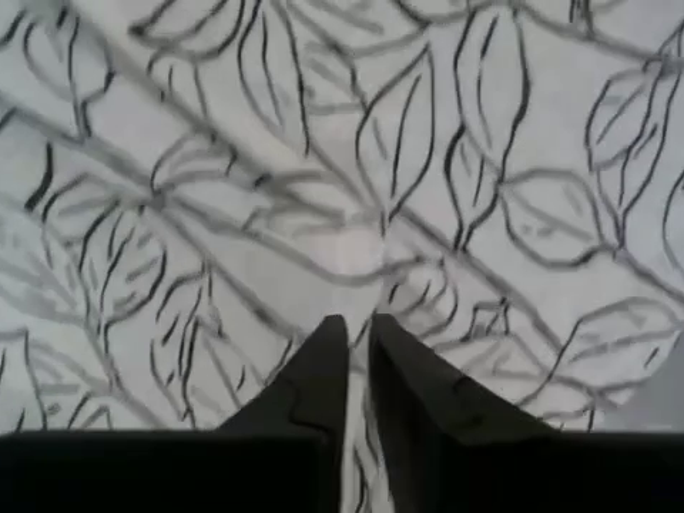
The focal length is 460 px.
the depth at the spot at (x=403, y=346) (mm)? 86 mm
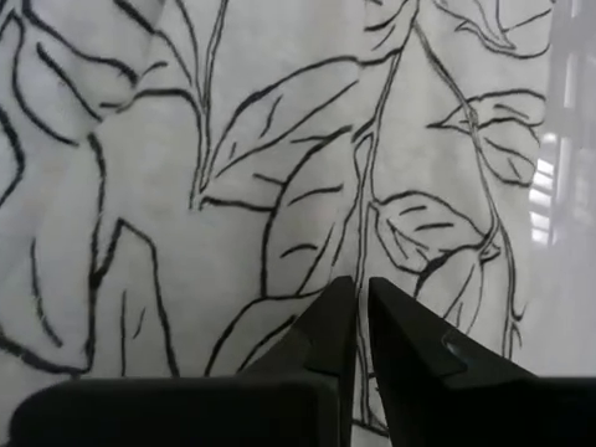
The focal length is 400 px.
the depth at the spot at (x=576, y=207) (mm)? 154 mm
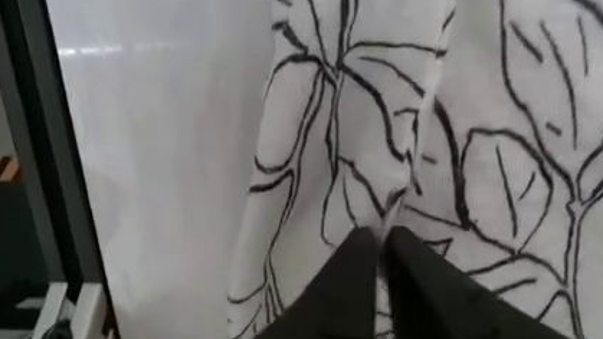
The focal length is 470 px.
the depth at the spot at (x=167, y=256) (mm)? 139 mm
